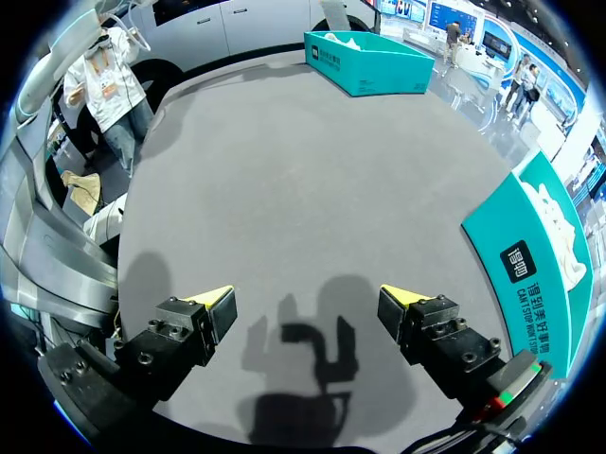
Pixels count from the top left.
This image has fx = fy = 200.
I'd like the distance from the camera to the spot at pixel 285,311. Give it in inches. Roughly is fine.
9 inches.
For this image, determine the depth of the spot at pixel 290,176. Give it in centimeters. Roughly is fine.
32 centimeters.
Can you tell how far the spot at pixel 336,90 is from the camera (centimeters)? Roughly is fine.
48 centimeters.
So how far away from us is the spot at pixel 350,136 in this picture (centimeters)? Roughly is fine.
37 centimeters.
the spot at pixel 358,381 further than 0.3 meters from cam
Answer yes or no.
No.
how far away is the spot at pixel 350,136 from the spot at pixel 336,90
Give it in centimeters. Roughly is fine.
22 centimeters.
